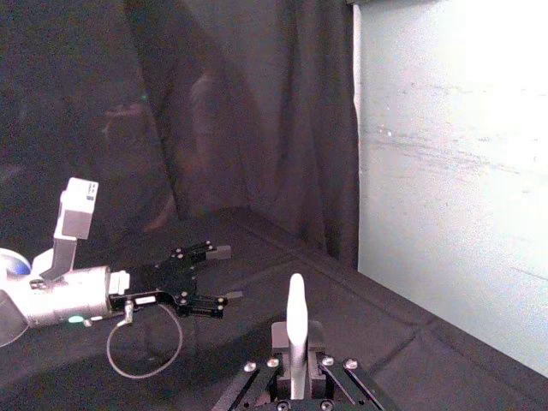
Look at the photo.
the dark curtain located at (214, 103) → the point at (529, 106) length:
25.2 in
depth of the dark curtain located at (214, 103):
32.3 in
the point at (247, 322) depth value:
19.8 in
